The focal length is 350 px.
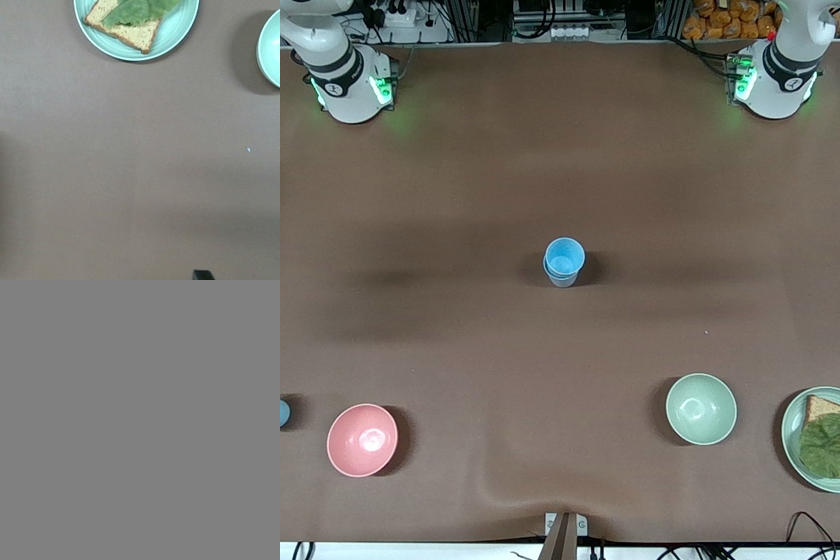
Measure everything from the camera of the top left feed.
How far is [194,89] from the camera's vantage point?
0.601 metres

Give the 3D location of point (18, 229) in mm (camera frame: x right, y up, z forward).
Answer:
(-218, -161, 610)

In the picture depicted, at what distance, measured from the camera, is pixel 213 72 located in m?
0.600

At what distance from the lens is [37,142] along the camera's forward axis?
60.0 centimetres

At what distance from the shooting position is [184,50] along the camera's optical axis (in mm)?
596

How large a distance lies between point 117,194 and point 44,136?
0.161m

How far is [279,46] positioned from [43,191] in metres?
0.459

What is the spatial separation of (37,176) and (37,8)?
0.285 meters

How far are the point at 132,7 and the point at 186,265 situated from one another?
0.440 metres

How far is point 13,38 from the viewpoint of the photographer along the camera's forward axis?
0.588 metres

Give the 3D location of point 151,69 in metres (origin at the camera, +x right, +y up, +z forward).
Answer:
(0.017, 0.117, 0.597)

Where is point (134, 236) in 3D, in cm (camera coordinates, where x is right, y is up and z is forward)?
(-1.0, -17.1, 61.6)

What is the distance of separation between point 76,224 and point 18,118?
0.210 metres

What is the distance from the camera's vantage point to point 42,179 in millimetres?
605

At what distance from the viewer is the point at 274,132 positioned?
609 millimetres

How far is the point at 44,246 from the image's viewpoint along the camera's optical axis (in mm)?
613

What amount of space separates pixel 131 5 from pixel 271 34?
22.3 centimetres

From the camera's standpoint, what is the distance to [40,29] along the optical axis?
58.8 cm
